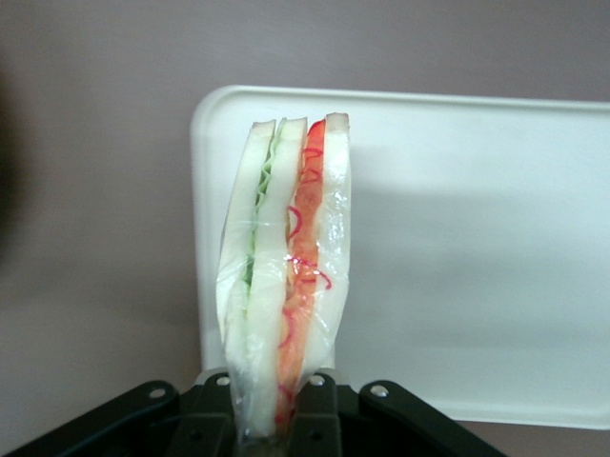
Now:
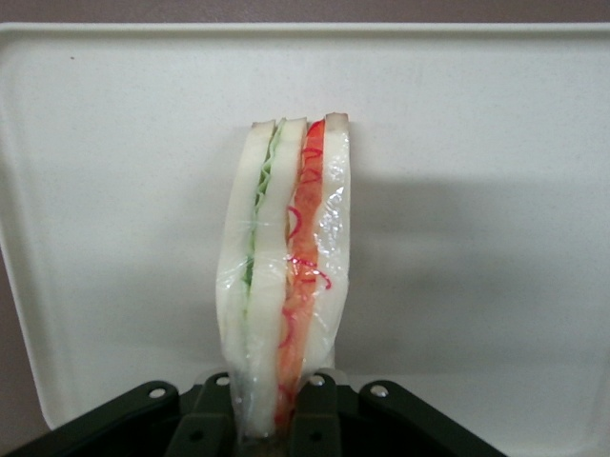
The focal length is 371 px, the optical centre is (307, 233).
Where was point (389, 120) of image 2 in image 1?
[498, 162]
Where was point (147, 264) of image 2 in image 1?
hidden
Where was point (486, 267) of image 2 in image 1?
[556, 268]
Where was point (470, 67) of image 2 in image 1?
[559, 128]
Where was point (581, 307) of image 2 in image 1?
out of view
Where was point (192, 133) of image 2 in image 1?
[354, 164]
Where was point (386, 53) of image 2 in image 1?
[501, 116]
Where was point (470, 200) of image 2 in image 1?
[549, 220]
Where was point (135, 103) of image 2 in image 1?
hidden
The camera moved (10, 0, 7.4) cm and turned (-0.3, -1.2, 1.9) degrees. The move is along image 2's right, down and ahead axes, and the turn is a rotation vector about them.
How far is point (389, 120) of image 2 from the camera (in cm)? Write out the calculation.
Same point in image 1: (498, 162)
Lens distortion: small
Without the rotation = (498, 162) rotated by (0.3, 1.2, -1.9) degrees = (506, 153)
Shift in x = 506 - 389 = 117 px
Pixels from centre = 506 - 307 = 199 px
Depth = (focal length * move right - pixels from centre * move ahead) / shift = (371 * 10 - 199 * 7.4) / 117 = (3710 - 1472.6) / 117 = 2237.4 / 117 = 19.1 cm
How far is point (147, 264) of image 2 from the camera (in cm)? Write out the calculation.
Same point in image 1: hidden, so can't triangulate
Depth ≈ 22.1 cm
